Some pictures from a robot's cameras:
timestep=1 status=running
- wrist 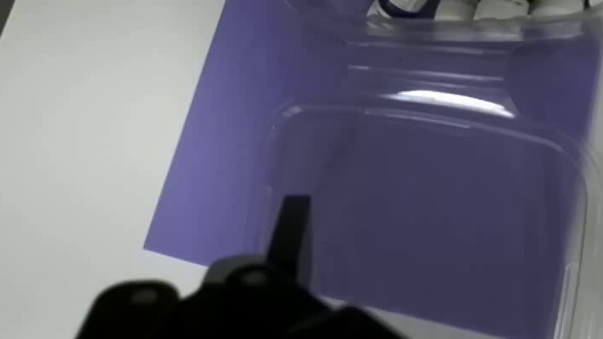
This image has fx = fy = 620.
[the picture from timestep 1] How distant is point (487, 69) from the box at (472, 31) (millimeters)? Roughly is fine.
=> I'd say 23 millimeters.
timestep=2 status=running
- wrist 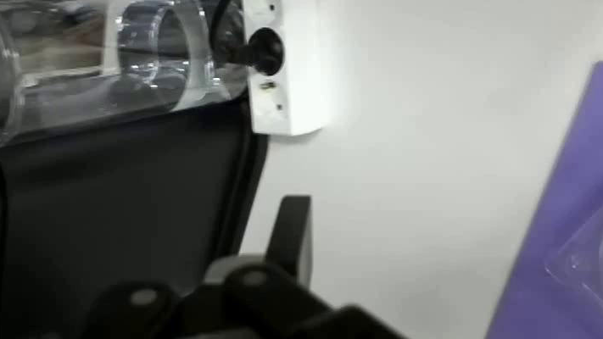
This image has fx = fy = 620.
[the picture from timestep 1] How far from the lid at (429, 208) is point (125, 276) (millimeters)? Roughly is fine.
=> Best guess: 221 millimeters.
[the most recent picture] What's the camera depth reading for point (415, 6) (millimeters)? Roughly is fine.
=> 462 millimeters.
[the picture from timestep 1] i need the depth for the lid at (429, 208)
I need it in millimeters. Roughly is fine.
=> Close to 294 millimeters.
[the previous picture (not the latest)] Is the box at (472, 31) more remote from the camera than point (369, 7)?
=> Nope.
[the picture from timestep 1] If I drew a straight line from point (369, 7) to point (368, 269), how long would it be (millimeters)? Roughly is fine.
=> It's about 152 millimeters.
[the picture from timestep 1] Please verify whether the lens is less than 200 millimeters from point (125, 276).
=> Nope.
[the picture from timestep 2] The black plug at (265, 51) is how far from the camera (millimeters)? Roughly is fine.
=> The camera is 510 millimeters from the black plug at (265, 51).
